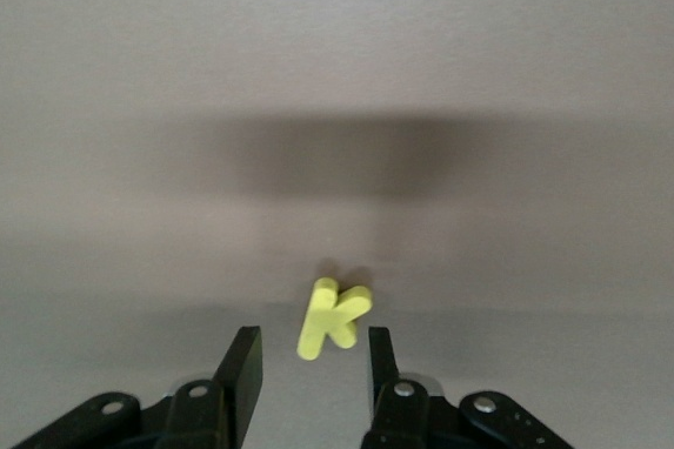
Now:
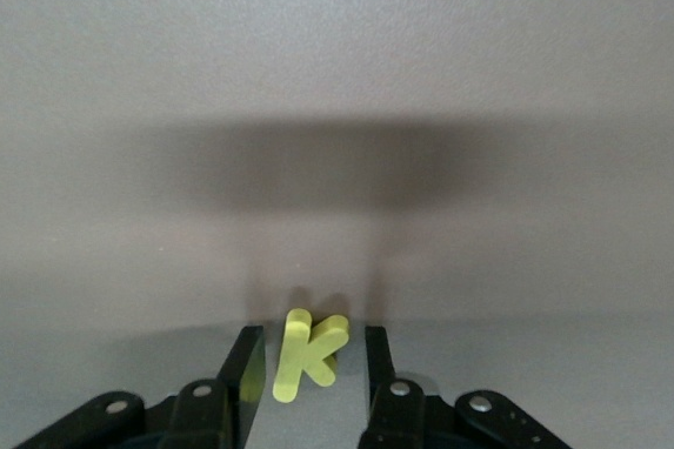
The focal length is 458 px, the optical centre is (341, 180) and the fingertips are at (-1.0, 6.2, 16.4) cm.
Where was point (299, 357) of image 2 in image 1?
[323, 320]
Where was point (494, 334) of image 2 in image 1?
[500, 320]
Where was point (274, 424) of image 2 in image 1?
[294, 380]
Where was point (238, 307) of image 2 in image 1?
[259, 283]
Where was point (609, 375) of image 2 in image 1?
[606, 364]
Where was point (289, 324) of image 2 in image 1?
[316, 291]
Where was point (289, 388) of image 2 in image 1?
[313, 347]
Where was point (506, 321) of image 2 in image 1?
[512, 310]
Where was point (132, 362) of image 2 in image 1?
[160, 331]
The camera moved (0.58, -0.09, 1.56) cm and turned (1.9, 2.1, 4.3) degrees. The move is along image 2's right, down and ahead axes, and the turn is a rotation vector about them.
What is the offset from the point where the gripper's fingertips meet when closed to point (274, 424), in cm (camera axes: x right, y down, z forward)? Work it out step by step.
In image 1: (294, 380)
Lens distortion: small, but there's too little parallax to triangulate reliably
Depth by eye ≈ 17.1 cm
Right of the camera = (x − centre x) × depth / focal length = (274 − 341) × 17.1 / 458 = -2.5 cm
Down from the camera = (y − centre y) × depth / focal length = (424 − 180) × 17.1 / 458 = 9.1 cm
Offset = (right, down, depth) − fingertips = (-2.5, 9.1, 17.1) − (-1.0, 6.2, 16.4) = (-1.5, 2.9, 0.7) cm
Is that point where the fingertips would close? no
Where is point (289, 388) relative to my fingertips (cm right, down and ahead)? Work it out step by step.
In image 1: (313, 347)
Lens distortion: small
With the camera's turn undone = (313, 347) rotated by (-1.9, -2.1, -4.3) degrees = (309, 367)
Parallax in y = 367 − 388 = -21 px
Pixels from centre = 367 − 180 = 187 px
Depth = (focal length × move down − pixels from centre × move ahead) / parallax = (458 × (-0.09) − 187 × 1.56) / (-21) = (-41.22 − 291.72) / (-21) = -332.94 / (-21) = 15.9 cm
Right of the camera = (x − centre x) × depth / focal length = (289 − 341) × 15.9 / 458 = -1.8 cm
Down from the camera = (y − centre y) × depth / focal length = (388 − 180) × 15.9 / 458 = 7.2 cm
Offset = (right, down, depth) − fingertips = (-1.8, 7.2, 15.9) − (-1.0, 6.2, 16.4) = (-0.8, 1.0, -0.5) cm
Is that point where the fingertips would close? maybe
